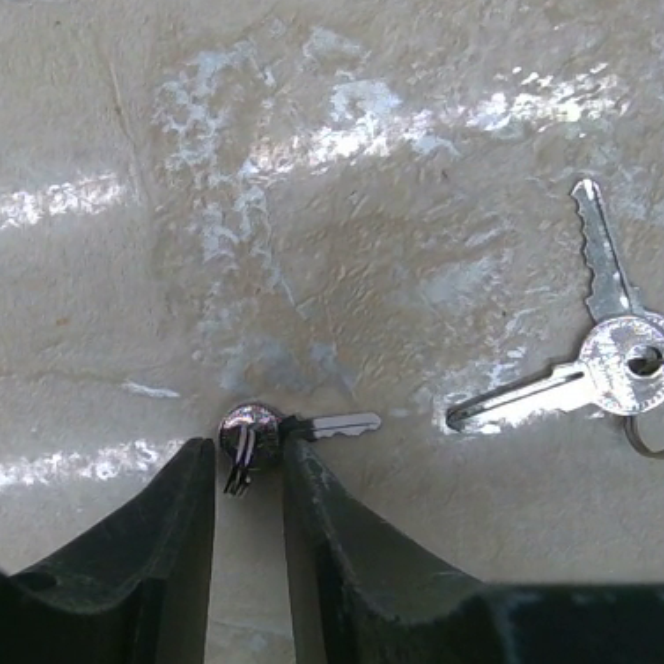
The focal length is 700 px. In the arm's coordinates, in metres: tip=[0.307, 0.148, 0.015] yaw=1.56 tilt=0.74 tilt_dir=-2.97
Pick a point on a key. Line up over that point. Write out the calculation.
Key: at (272, 423)
Where the gripper would land: (248, 452)
Offset right in the image ≈ 0.005 m
Offset up in the image ≈ 0.006 m
Image right, in the arm's axes = (cos(yaw), sin(yaw)) = (cos(1.56), sin(1.56)) = (0.011, 1.000)
Image up, in the arm's axes = (-sin(yaw), cos(yaw)) = (-1.000, 0.011)
Move = offset right × image right + offset up × image up = 0.005 × (0.011, 1.000) + 0.006 × (-1.000, 0.011) = (-0.006, 0.005) m
New position = tip + move = (0.307, 0.148) + (-0.006, 0.005) = (0.301, 0.153) m
Distance to move = √((-0.006)² + 0.005²) = 0.008 m
Lined up before the move (within 0.02 m)? 0.008 < 0.02, so yes
